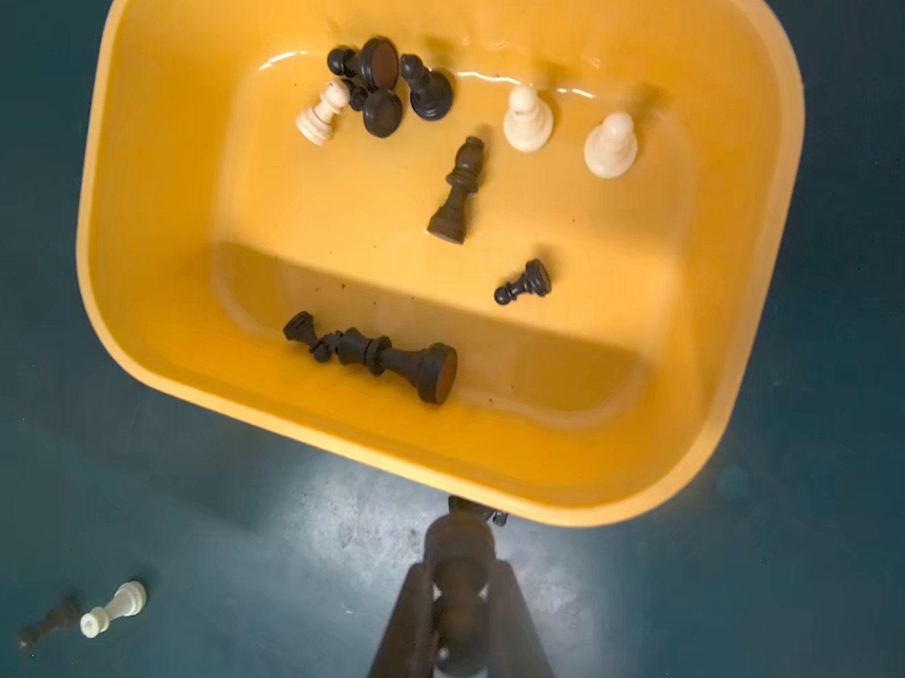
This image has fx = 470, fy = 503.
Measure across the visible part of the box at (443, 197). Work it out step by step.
True size ≈ 24.3 cm
Opposite edges: (90, 113), (770, 275)
Size in pixels = √((770 - 90)² + (275 - 113)²) = 699 px
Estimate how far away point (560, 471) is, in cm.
17.0
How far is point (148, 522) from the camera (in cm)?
27.3
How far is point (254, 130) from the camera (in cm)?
23.3
